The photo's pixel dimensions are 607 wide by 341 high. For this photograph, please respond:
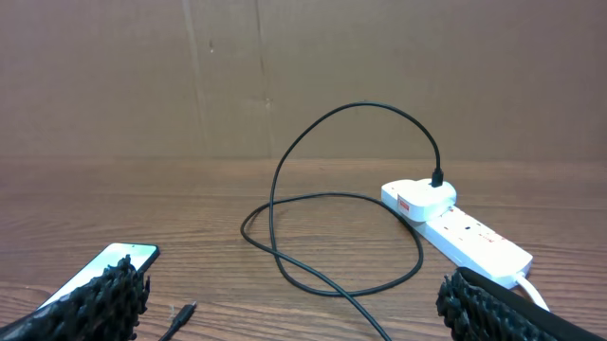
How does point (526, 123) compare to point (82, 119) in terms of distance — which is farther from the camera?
point (82, 119)

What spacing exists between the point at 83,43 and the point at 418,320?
756mm

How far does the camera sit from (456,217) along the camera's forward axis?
36.9 cm

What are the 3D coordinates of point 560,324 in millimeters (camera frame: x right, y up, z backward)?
(52, -31, -61)

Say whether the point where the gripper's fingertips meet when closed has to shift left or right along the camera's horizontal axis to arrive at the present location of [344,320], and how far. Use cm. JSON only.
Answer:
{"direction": "right", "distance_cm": 4.1}

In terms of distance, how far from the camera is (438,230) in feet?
1.162

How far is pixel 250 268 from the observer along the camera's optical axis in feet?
1.180

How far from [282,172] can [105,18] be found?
455mm

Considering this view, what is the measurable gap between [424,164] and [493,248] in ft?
0.890

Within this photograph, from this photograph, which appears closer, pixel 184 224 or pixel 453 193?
pixel 453 193

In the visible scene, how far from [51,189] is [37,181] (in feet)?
0.256

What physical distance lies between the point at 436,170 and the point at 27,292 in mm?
502

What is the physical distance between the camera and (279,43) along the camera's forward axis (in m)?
0.558

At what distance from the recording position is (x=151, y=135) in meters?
0.680

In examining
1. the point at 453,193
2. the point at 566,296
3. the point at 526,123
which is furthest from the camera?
the point at 526,123

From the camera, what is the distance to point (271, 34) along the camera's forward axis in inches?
21.82

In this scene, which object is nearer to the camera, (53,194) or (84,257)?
(84,257)

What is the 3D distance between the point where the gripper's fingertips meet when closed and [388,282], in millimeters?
263

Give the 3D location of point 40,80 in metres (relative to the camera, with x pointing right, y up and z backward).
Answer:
(-0.572, 0.196, -0.669)

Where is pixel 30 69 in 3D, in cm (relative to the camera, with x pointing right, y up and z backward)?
(-58.6, 21.6, -66.2)

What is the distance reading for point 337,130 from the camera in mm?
606

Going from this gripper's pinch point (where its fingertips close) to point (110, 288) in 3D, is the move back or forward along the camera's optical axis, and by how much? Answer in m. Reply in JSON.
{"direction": "back", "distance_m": 0.018}

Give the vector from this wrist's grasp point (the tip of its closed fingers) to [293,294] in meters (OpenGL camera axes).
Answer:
(-0.007, -0.096, -0.227)

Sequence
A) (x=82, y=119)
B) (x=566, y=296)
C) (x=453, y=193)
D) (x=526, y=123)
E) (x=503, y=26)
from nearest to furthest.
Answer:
(x=566, y=296)
(x=453, y=193)
(x=503, y=26)
(x=526, y=123)
(x=82, y=119)

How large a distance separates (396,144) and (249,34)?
0.345 metres

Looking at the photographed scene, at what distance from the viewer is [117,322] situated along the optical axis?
8.0cm

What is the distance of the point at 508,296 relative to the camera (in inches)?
2.84
